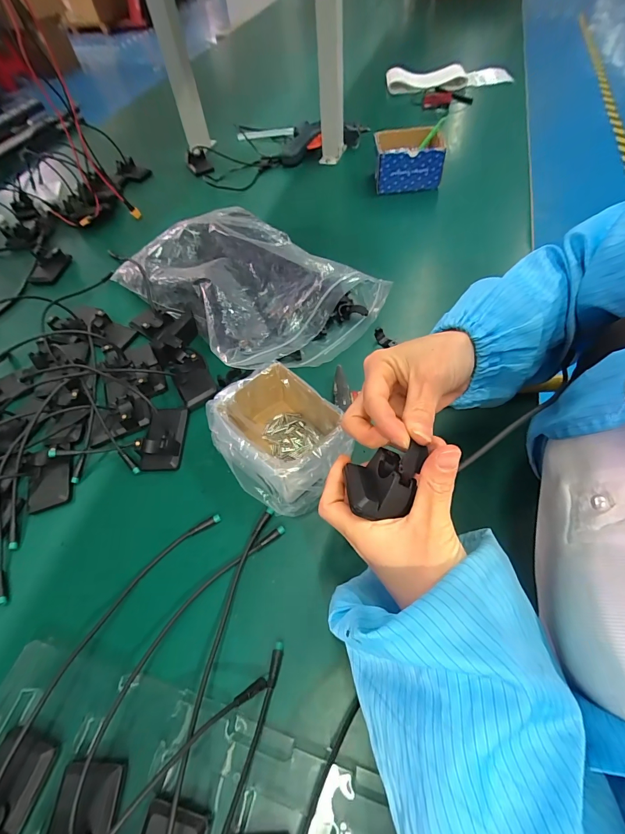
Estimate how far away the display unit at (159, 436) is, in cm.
44.1
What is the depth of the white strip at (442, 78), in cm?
102.0
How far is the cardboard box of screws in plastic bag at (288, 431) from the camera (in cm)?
39.6
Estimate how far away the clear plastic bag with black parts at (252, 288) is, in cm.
55.9
